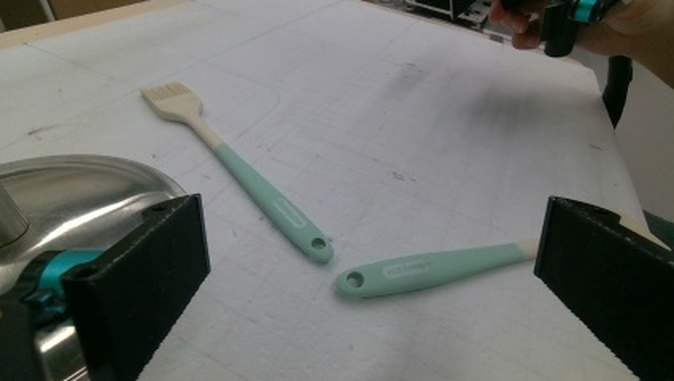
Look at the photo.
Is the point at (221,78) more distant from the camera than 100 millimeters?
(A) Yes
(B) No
A
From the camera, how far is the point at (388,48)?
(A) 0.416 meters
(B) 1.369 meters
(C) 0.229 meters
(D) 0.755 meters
A
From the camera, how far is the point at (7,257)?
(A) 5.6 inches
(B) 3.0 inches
A
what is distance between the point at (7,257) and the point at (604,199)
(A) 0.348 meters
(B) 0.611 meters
A
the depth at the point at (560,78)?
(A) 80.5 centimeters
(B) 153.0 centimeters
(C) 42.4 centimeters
C
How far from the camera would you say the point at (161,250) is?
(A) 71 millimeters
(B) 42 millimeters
A
